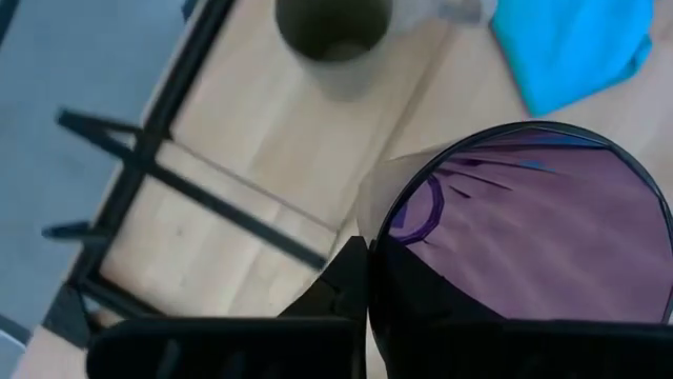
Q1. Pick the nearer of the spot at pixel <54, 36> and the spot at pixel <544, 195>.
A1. The spot at pixel <544, 195>, it seems.

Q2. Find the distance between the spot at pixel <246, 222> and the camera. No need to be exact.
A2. 39 cm.

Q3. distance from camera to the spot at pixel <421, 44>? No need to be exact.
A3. About 33 cm.

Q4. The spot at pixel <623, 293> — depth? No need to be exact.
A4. Its depth is about 11 cm.

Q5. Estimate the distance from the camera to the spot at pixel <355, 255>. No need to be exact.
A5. Looks like 9 cm.

